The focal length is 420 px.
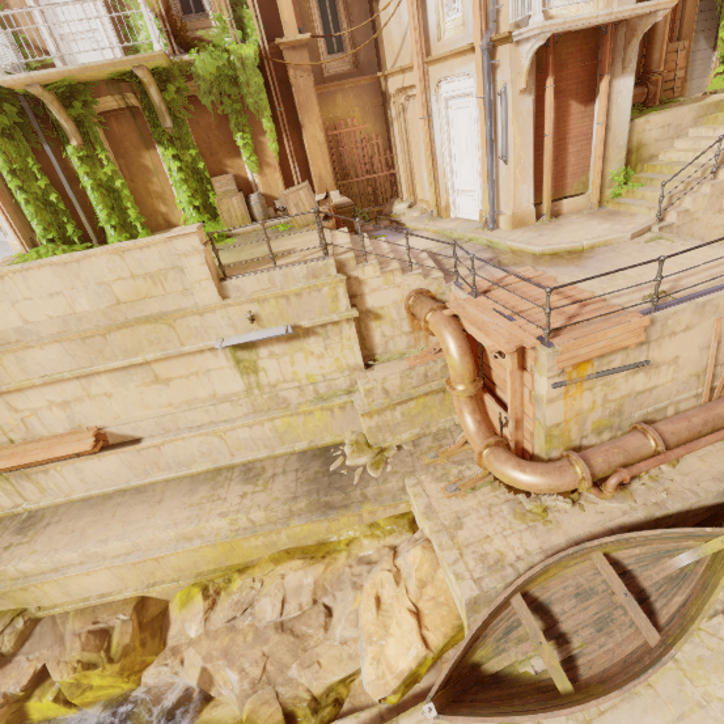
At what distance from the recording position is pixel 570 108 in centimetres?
1061

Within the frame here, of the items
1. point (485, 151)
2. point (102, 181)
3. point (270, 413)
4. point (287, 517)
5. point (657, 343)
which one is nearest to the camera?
point (657, 343)

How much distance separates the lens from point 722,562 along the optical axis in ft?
21.3

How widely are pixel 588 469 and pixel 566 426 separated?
0.80m

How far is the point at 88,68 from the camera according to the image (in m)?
9.46

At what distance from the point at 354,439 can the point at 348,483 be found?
1228 mm

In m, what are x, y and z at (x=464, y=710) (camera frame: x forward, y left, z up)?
(6.37, -1.53, -5.17)

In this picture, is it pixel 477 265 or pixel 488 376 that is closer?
pixel 488 376

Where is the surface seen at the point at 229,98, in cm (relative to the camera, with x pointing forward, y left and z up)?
(1158, 369, 737)

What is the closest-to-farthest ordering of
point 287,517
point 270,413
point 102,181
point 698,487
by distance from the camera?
point 698,487
point 287,517
point 270,413
point 102,181

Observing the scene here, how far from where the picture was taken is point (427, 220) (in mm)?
13906

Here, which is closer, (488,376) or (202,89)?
(488,376)

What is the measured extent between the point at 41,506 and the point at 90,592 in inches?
101

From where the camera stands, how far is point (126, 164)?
12.1m

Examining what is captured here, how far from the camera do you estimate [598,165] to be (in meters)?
11.0

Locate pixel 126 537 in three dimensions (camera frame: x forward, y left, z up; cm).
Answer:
(951, 517, -384)

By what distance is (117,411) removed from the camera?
397 inches

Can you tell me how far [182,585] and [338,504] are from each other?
4291 mm

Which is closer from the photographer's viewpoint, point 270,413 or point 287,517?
point 287,517

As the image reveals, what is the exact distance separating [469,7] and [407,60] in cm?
289

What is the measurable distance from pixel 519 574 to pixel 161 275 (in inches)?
344

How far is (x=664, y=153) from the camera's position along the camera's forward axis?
1140 centimetres

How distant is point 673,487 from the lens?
785 cm
